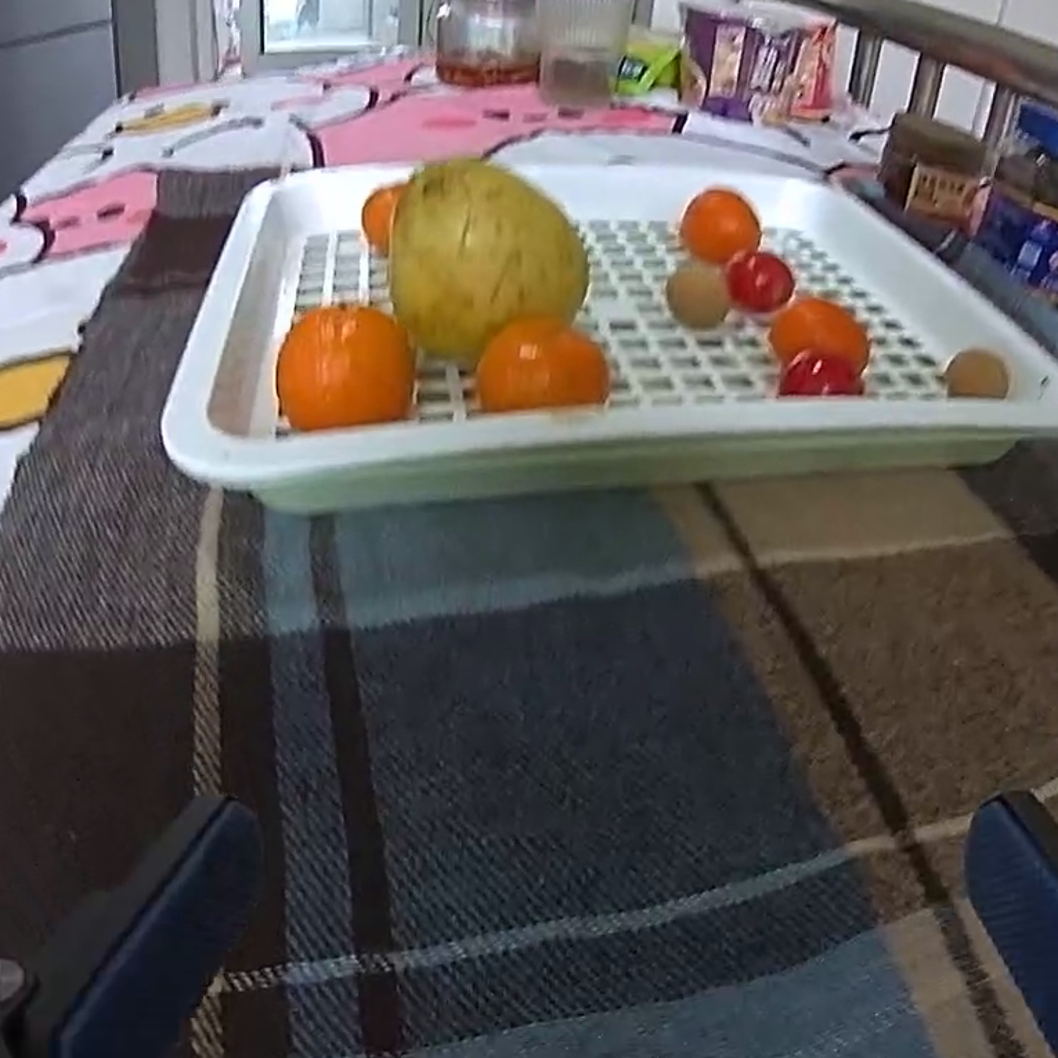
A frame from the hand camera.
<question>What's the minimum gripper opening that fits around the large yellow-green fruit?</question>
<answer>2.4 inches</answer>
